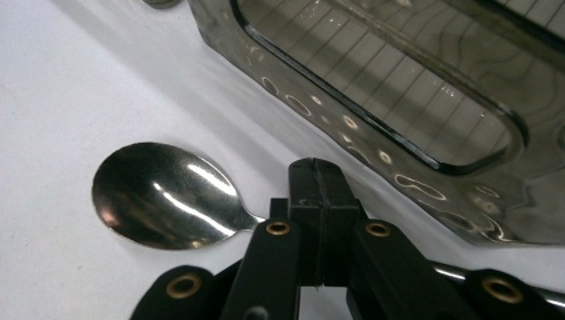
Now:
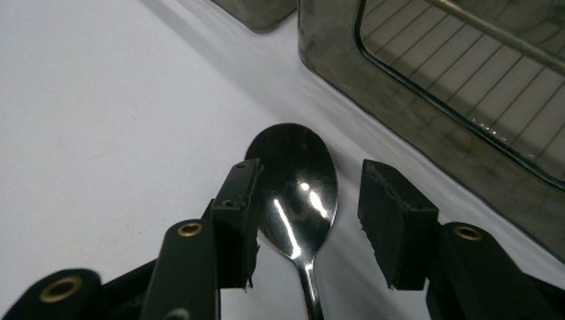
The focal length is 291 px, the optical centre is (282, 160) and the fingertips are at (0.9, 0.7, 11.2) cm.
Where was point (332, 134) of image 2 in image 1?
[238, 119]
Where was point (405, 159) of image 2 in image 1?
[312, 141]
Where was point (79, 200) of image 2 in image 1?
out of view
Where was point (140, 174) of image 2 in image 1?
[26, 178]
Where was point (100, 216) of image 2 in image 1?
out of view
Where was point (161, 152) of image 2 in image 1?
[50, 152]
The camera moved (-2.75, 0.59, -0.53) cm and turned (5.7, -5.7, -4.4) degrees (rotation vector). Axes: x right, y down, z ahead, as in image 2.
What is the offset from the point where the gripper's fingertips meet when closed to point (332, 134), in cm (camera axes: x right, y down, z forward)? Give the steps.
Match in image 1: (238, 119)
Lens distortion: small
Without the rotation = (238, 119) rotated by (-5.7, 5.7, 4.4) degrees = (270, 146)
Shift in x = 270 - 332 = -62 px
Pixels from centre = 270 - 282 = -12 px
Depth = (focal length * move right - pixels from centre * move ahead) / shift = (291 * (-2.75) - (-12) * (-0.53)) / (-62) = (-800.25 - 6.36) / (-62) = -806.61 / (-62) = 13.0 cm
Right of the camera = (x - centre x) * depth / focal length = (332 - 282) * 13.0 / 291 = 2.2 cm
Down from the camera = (y - centre y) * depth / focal length = (134 - 160) * 13.0 / 291 = -1.2 cm
From the fingertips = (right, down, depth) - fingertips = (2.2, -1.2, 13.0) - (0.9, 0.7, 11.2) = (1.3, -1.9, 1.8) cm
Between the fingers? no
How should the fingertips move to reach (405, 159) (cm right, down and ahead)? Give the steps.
Match in image 1: (312, 141)
Lens distortion: small
Without the rotation = (312, 141) rotated by (-5.7, 5.7, 4.4) degrees = (342, 173)
Shift in x = 342 - 405 = -63 px
Pixels from centre = 342 - 282 = 60 px
Depth = (focal length * move right - pixels from centre * move ahead) / shift = (291 * (-2.75) - 60 * (-0.53)) / (-63) = (-800.25 - (-31.8)) / (-63) = -768.45 / (-63) = 12.2 cm
Right of the camera = (x - centre x) * depth / focal length = (405 - 282) * 12.2 / 291 = 5.2 cm
Down from the camera = (y - centre y) * depth / focal length = (159 - 160) * 12.2 / 291 = 0.0 cm
From the fingertips = (right, down, depth) - fingertips = (5.2, 0.0, 12.2) - (0.9, 0.7, 11.2) = (4.3, -0.7, 1.0) cm
Between the fingers? maybe
